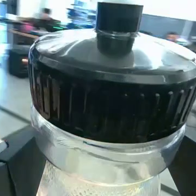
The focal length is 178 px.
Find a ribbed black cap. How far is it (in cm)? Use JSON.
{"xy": [116, 98], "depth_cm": 5.6}
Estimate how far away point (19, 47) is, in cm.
365.8
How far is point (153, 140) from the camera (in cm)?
6.5
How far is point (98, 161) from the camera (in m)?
0.069
